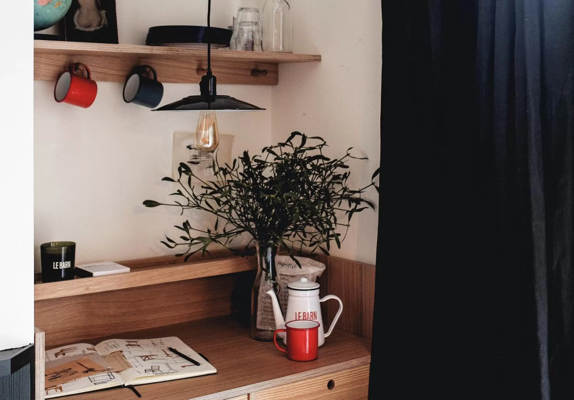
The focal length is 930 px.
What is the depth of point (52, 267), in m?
2.159
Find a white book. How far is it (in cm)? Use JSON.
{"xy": [100, 269], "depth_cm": 223.6}
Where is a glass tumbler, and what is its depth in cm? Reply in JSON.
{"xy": [245, 18], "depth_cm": 240.1}
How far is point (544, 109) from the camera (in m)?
1.828
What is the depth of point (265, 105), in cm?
263.3
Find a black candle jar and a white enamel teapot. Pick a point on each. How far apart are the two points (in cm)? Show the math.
Black candle jar: pixel (57, 260), depth ≈ 216.0 cm
White enamel teapot: pixel (303, 306), depth ≈ 220.7 cm
Difference across the image ≈ 58.3 cm
Depth difference = 220.7 − 216.0 = 4.7 cm
Distance = √(difference across the image² + depth difference²) = √(58.3² + 4.7²) = 58.5 cm
